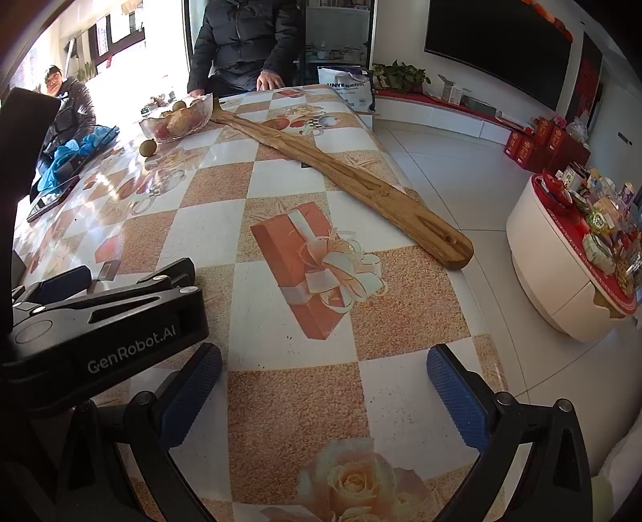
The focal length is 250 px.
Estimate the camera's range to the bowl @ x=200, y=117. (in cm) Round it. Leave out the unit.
28
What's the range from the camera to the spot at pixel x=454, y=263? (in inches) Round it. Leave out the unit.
5
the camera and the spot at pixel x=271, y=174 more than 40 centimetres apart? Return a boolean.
False
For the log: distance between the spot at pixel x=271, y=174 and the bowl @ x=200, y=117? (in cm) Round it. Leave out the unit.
21
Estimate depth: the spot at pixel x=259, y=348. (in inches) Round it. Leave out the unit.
5
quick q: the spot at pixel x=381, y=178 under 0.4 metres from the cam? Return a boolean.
True
